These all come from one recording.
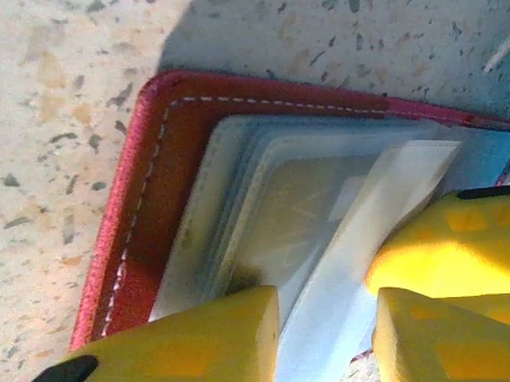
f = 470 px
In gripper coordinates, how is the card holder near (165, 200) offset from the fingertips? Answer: left: 2.5 centimeters, then up: 3.2 centimeters, then back: 0.9 centimeters
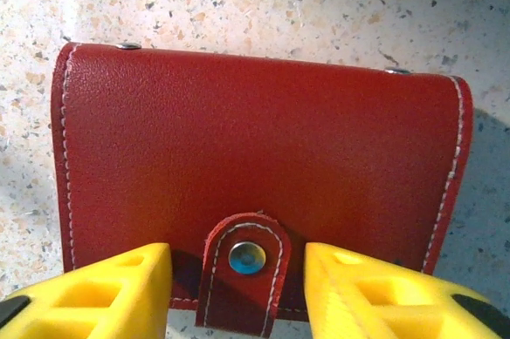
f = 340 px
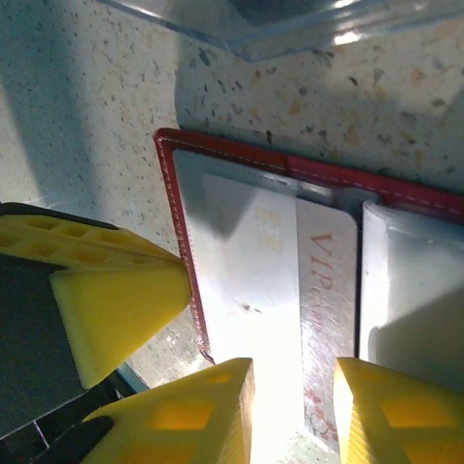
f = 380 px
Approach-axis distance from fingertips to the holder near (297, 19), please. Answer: 2.1 centimeters
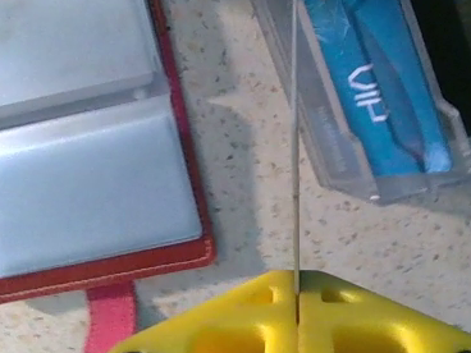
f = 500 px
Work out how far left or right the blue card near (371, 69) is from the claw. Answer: right: 2.6 centimeters
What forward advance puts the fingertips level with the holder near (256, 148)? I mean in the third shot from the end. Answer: 0.6 centimeters
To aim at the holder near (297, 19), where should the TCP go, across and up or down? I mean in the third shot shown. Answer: right: 0.0 centimeters, then up: 7.8 centimeters
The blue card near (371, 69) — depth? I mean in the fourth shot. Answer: 17.5 centimeters
